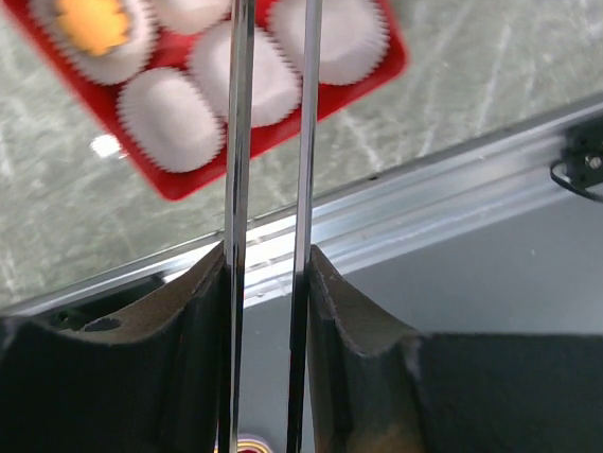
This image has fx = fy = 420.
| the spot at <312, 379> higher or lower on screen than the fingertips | Lower. |
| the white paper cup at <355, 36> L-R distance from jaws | 5.5 cm right. |
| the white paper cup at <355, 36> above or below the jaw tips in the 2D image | Above. |
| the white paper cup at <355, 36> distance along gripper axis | 21.6 cm. |
